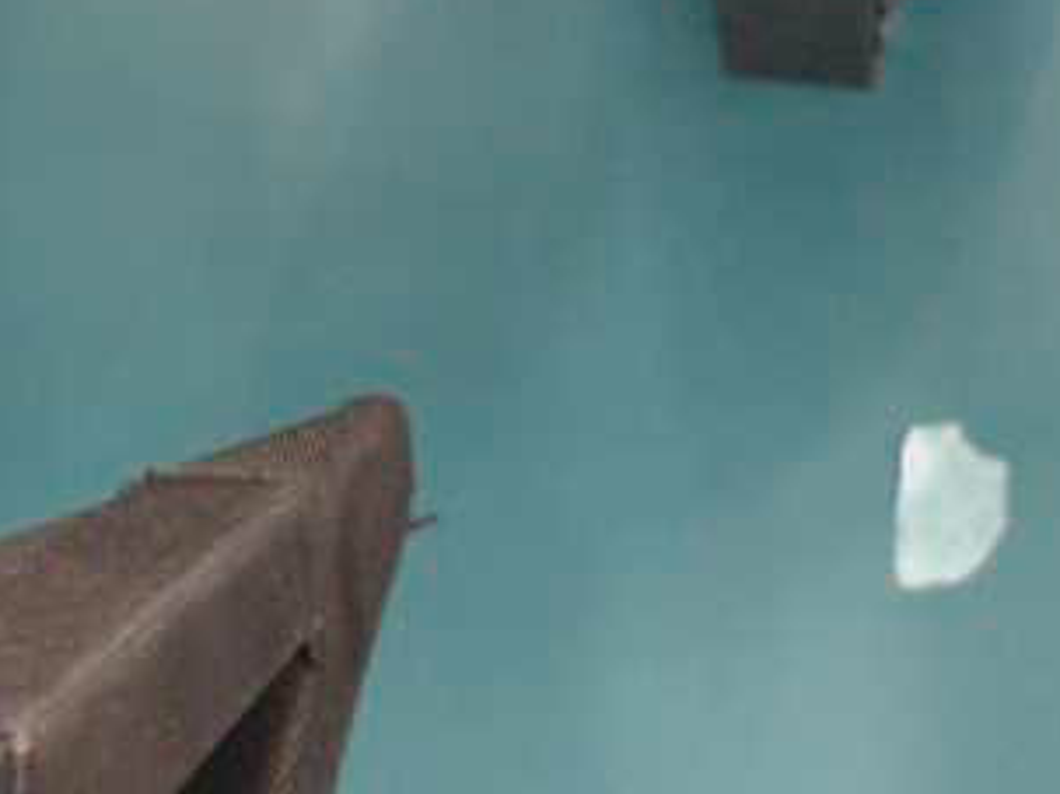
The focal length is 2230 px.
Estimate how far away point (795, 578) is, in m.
0.243
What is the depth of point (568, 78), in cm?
25.9
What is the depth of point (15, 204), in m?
0.257
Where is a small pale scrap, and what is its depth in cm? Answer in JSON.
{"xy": [949, 508], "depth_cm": 24.4}
